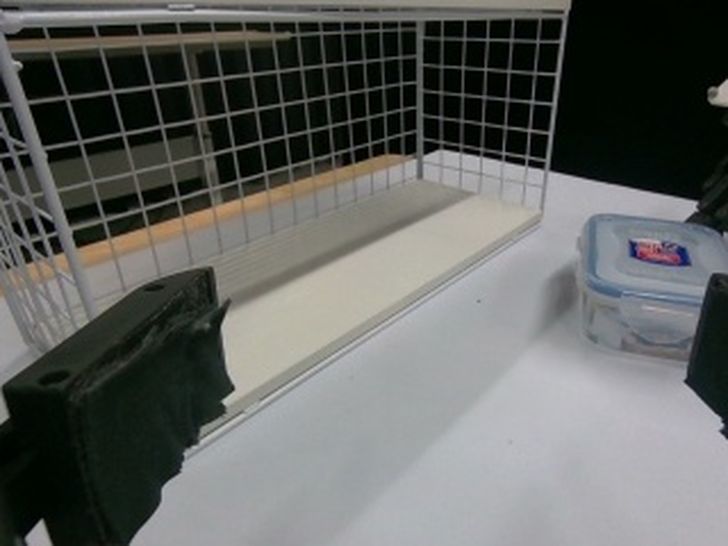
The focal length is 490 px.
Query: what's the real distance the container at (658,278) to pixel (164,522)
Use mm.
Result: 280 millimeters
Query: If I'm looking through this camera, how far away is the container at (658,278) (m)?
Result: 0.272 meters
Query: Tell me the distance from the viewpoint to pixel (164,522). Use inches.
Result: 8.4 inches
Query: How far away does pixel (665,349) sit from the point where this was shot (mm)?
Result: 272 millimeters
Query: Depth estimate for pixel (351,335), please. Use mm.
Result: 312 millimeters
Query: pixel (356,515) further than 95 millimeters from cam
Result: yes
